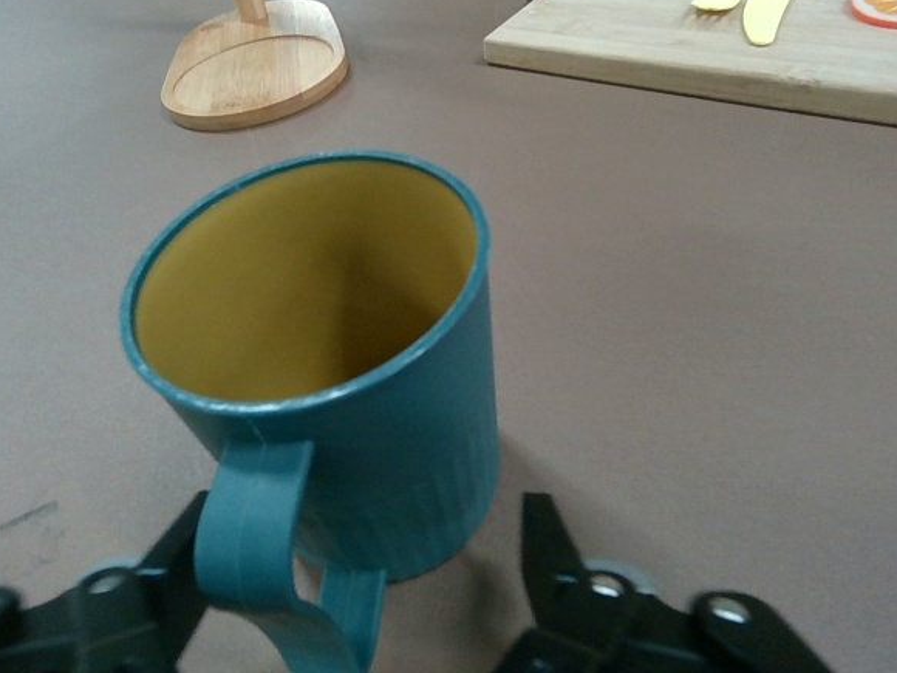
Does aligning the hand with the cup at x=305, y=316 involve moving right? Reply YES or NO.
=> NO
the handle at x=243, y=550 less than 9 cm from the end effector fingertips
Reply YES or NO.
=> YES
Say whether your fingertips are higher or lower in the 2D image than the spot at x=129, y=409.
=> lower
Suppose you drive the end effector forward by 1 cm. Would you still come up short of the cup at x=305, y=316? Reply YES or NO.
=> YES
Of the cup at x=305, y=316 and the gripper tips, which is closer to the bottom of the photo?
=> the gripper tips
